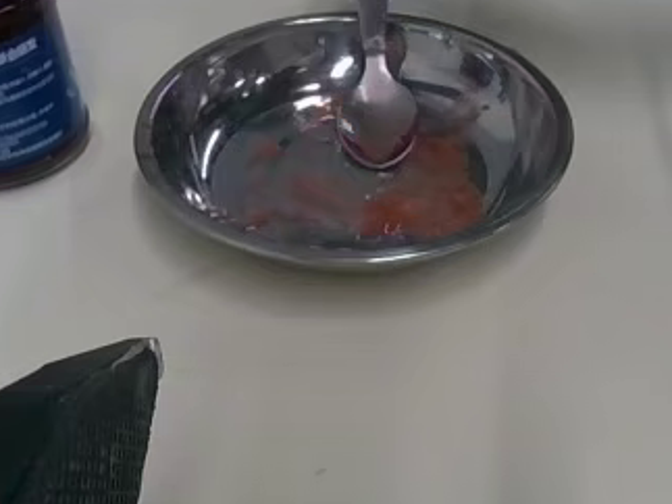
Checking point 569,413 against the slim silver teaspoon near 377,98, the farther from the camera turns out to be the slim silver teaspoon near 377,98.
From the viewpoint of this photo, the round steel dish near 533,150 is 26.2 cm away.
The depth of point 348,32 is 30.9 cm.
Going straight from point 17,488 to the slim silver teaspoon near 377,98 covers 23.5 cm.
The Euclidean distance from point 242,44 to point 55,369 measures 23.0 cm.
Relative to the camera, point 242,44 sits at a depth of 29.9 cm.
